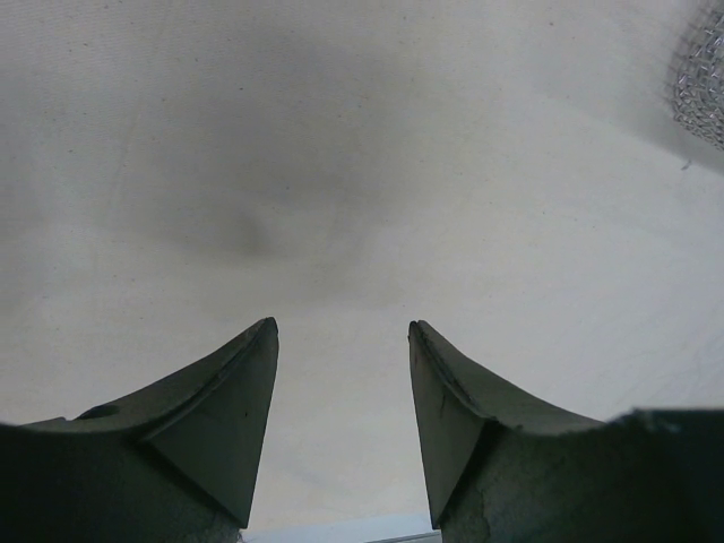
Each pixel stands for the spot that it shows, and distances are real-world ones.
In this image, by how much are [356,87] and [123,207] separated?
0.08 metres

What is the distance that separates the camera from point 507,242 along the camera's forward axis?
0.20 meters

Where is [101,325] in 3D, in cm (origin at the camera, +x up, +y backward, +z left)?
(-1.9, -17.0, 9.9)

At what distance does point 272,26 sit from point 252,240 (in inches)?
2.83

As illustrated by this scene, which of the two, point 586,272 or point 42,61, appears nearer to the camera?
point 42,61

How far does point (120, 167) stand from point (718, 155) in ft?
0.82

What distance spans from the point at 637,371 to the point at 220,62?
35.0cm

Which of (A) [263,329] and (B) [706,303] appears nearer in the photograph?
(A) [263,329]

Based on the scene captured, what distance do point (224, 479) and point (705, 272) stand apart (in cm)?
29.9

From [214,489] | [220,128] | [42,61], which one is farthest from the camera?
[220,128]

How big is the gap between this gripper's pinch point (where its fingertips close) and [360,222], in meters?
0.04

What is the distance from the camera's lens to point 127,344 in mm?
179

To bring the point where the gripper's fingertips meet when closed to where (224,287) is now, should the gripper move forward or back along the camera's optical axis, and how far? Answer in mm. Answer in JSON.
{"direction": "forward", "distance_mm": 26}

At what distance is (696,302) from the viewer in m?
0.29

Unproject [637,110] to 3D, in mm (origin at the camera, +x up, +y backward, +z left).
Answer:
(66, -174, -110)

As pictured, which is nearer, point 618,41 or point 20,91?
point 20,91

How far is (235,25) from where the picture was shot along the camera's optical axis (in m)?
0.12

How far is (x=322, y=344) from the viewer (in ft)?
0.70

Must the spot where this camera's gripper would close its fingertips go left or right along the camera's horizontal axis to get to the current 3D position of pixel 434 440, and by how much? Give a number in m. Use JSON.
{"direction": "right", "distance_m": 0.022}

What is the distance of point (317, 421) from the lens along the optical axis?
254mm

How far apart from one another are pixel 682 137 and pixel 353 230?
149mm

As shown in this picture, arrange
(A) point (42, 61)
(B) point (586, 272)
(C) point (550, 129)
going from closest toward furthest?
1. (A) point (42, 61)
2. (C) point (550, 129)
3. (B) point (586, 272)

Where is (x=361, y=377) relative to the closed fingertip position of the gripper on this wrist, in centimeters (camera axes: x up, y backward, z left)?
(-3.7, -8.9, -0.6)

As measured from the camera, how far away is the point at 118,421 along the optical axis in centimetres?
6.6

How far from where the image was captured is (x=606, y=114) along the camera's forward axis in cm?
17.2

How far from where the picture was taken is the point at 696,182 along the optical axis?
212 millimetres

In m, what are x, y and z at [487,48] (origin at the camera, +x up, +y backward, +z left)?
(0.074, -0.142, -0.041)
